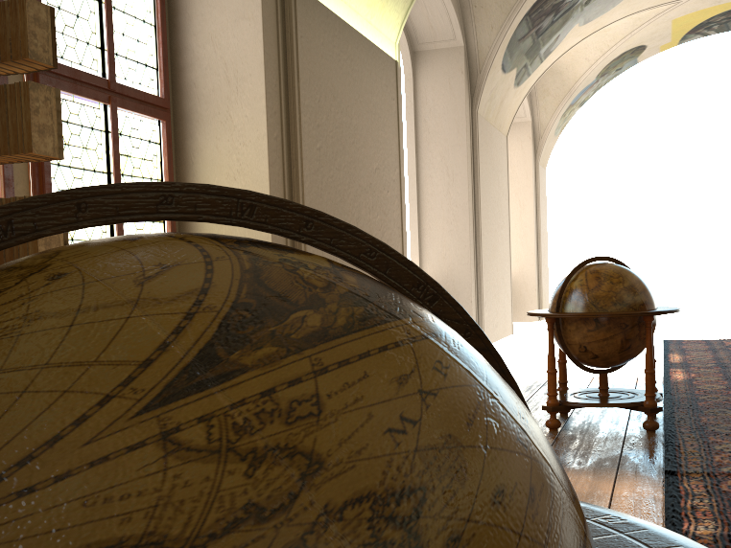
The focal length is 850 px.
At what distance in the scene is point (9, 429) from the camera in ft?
1.92

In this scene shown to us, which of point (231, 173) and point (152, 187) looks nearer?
point (152, 187)

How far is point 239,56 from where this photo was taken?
7.40 metres

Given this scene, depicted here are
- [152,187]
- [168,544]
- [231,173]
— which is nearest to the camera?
[168,544]

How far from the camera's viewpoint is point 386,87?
10200 millimetres

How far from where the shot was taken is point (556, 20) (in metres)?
16.2

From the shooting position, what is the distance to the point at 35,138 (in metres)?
3.22

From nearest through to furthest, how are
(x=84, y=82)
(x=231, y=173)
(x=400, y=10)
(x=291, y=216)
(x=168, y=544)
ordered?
(x=168, y=544), (x=291, y=216), (x=84, y=82), (x=231, y=173), (x=400, y=10)

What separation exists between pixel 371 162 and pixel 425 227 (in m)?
5.51

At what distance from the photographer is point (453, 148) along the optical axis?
14827 mm

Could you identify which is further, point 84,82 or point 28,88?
point 84,82

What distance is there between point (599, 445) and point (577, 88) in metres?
17.0

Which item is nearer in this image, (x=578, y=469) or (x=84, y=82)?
(x=578, y=469)

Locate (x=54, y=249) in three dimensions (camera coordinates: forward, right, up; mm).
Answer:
(834, -299, 23)

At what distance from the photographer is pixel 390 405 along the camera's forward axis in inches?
26.1

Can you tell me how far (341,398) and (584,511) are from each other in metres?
0.70

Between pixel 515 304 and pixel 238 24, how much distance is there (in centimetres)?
1604

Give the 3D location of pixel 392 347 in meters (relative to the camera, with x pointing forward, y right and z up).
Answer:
(0.73, 0.02, -0.06)

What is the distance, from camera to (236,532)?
0.55 meters

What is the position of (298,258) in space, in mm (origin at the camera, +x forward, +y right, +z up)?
(830, -64, 15)

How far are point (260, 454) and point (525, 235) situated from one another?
72.5 feet

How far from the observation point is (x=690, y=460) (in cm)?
557

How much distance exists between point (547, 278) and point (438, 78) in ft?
33.4
